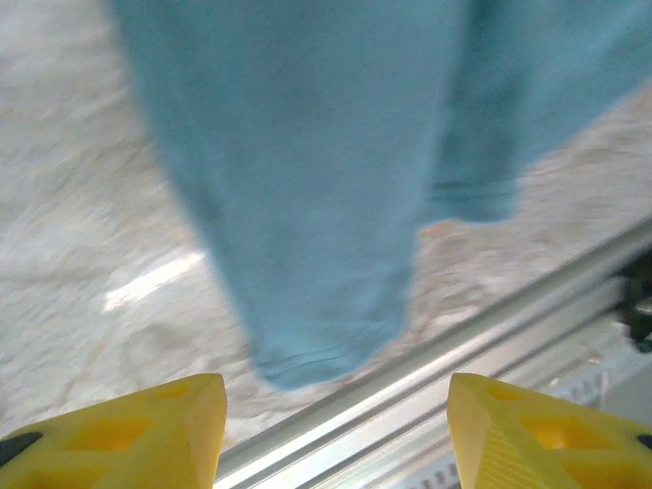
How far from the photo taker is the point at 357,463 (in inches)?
9.59

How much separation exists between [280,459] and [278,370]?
0.207 feet

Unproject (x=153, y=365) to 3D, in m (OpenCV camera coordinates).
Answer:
(-0.076, 0.051, 0.170)

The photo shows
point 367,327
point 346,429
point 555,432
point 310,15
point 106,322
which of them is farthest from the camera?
point 346,429

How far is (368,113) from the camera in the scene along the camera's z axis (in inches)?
6.12

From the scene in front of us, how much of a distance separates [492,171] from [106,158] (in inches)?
6.28

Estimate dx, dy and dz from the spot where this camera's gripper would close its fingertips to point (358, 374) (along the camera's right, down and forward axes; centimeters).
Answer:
(1.3, 3.4, 12.1)

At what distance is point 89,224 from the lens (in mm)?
139

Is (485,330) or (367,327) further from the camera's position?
(485,330)

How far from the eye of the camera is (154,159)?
13.8 cm

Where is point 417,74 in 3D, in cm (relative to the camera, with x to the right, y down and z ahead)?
(3.4, -6.6, 15.5)

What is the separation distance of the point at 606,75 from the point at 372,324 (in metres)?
0.16

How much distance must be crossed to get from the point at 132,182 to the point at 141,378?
8.6 centimetres

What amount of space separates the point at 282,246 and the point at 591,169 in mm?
169

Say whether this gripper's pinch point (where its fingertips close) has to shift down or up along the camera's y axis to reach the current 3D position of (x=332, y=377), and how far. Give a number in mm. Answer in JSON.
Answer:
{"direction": "down", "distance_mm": 34}

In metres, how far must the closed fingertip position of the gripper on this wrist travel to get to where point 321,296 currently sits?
0.09

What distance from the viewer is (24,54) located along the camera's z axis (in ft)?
0.38

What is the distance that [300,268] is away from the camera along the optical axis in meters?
0.17

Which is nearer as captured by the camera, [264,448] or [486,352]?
[264,448]

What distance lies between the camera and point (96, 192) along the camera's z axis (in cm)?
13.6

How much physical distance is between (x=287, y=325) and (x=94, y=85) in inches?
4.71

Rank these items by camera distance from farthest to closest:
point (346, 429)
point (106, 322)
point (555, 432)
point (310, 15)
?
point (346, 429), point (106, 322), point (310, 15), point (555, 432)

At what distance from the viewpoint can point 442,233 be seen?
0.636ft

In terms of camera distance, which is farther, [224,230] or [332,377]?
[332,377]

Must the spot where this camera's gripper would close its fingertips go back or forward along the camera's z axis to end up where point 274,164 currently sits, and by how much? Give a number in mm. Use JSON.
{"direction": "forward", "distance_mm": 59}

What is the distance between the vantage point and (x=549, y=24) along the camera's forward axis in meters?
0.17

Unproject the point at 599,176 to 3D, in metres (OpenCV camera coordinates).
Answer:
(0.146, -0.037, 0.215)
